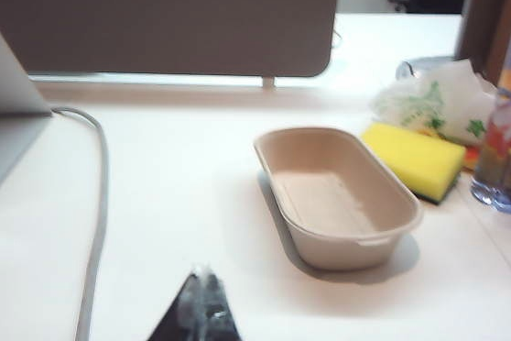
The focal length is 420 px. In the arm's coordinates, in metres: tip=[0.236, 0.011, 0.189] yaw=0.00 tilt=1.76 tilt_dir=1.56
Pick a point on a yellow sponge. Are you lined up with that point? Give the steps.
Yellow sponge: pixel (412, 160)
Going straight down, the gripper lands: below the picture
Offset right in the picture ~ 0.170 m
Offset up in the picture ~ 0.301 m
Picture right, in the arm's axes = (cos(yaw), sin(yaw)) = (cos(0.00), sin(0.00)) = (1.000, 0.000)
Picture up, in the arm's axes = (-sin(yaw), cos(yaw)) = (0.000, 1.000)
Move = offset right * picture right + offset up * picture up = 0.170 * (1.000, 0.000) + 0.301 * (0.000, 1.000) = (0.170, 0.301) m
Target = tip + move = (0.236, 0.011) + (0.170, 0.301) = (0.406, 0.312) m
Length of the move = sqrt(0.170**2 + 0.301**2) = 0.346 m
Lined up (within 0.02 m)? 0.346 >= 0.02, so no
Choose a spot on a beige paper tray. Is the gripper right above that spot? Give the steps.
Beige paper tray: pixel (339, 198)
Going straight down, the gripper lands: below the picture
Offset right in the picture ~ 0.095 m
Offset up in the picture ~ 0.283 m
Picture right, in the arm's axes = (cos(yaw), sin(yaw)) = (cos(0.00), sin(0.00)) = (1.000, 0.000)
Picture up, in the arm's axes = (-sin(yaw), cos(yaw)) = (0.000, 1.000)
Move = offset right * picture right + offset up * picture up = 0.095 * (1.000, 0.000) + 0.283 * (0.000, 1.000) = (0.095, 0.283) m
Target = tip + move = (0.236, 0.011) + (0.095, 0.283) = (0.331, 0.294) m
Length of the move = sqrt(0.095**2 + 0.283**2) = 0.299 m
Lined up (within 0.02 m)? 0.299 >= 0.02, so no
